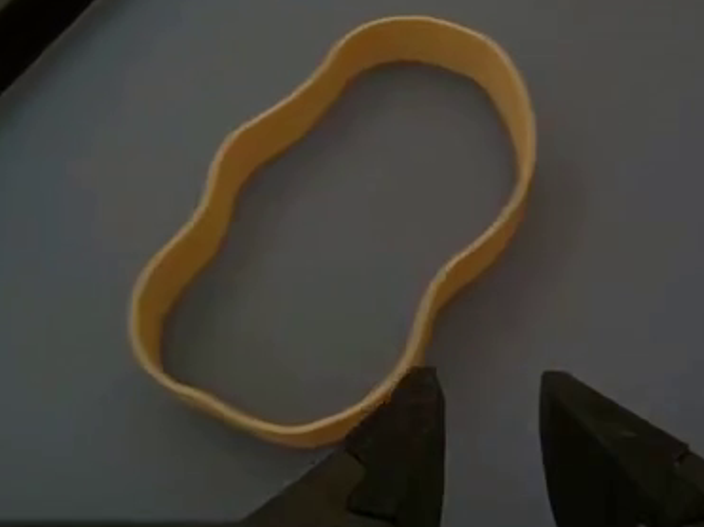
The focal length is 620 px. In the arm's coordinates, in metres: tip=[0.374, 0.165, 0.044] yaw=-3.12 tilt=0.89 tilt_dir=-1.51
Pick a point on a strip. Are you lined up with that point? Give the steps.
Strip: at (395, 40)
Going straight down, the gripper lands at: (492, 471)
Gap right in the image ≈ -0.025 m
Gap up in the image ≈ 0.136 m
Image right, in the arm's axes = (cos(yaw), sin(yaw)) = (cos(-3.12), sin(-3.12)) = (-1.000, -0.022)
Image up, in the arm's axes = (-sin(yaw), cos(yaw)) = (0.022, -1.000)
Move = gap right · image right + gap up · image up = -0.025 · (-1.000, -0.022) + 0.136 · (0.022, -1.000) = (0.028, -0.135) m
Goal = tip + move = (0.374, 0.165) + (0.028, -0.135) = (0.402, 0.030) m
Length of the move = √(0.028² + (-0.135)²) = 0.138 m
Lined up (within 0.02 m)? 0.138 ≥ 0.02, so no
